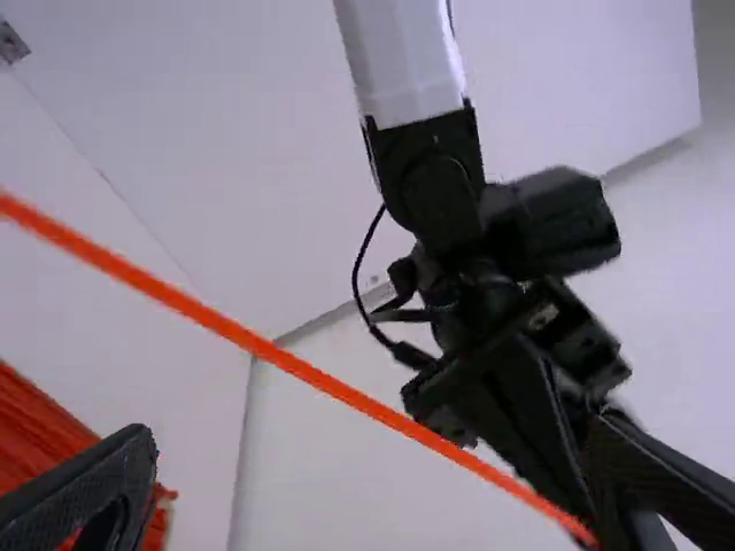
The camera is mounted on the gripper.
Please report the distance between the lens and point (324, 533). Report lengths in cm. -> ~58.1 centimetres
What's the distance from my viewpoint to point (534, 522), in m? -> ~0.486 metres
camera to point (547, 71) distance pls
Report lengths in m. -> ~0.740 metres
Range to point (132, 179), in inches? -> ~28.8 inches
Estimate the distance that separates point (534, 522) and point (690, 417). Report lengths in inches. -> ~8.2 inches
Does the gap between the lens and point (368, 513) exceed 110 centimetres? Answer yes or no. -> No
